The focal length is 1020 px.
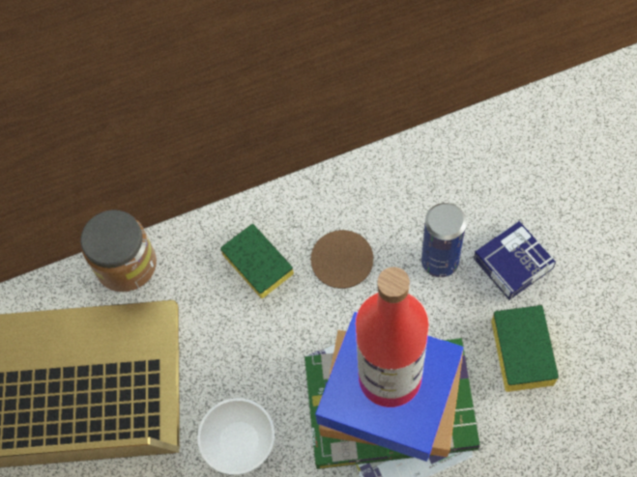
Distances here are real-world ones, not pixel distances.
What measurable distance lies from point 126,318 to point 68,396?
5.06 inches

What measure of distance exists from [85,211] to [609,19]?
1449 millimetres

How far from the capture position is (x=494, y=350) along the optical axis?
4.457ft

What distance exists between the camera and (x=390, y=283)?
0.947 metres

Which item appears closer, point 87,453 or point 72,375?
point 87,453

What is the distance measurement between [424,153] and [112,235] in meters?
0.466

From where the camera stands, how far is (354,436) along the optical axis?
1250mm

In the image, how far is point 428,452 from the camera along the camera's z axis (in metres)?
1.180

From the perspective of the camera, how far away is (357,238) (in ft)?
4.703

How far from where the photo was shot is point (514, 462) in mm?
1294

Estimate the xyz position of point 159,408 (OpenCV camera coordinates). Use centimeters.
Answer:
(-20.9, 22.3, 133.6)

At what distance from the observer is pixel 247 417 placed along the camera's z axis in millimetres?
1329

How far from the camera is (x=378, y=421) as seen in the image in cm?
119.8

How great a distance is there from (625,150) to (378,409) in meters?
0.572

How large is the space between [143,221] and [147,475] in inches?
49.31

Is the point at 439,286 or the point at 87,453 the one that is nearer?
the point at 87,453

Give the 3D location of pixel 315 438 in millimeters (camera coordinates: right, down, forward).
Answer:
(-4, 252, 1278)

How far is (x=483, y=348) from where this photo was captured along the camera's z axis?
1.360 meters

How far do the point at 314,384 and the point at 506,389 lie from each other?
25.1 centimetres

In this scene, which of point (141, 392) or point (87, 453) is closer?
point (87, 453)

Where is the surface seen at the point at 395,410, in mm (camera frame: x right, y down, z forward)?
(92, 205, 1202)
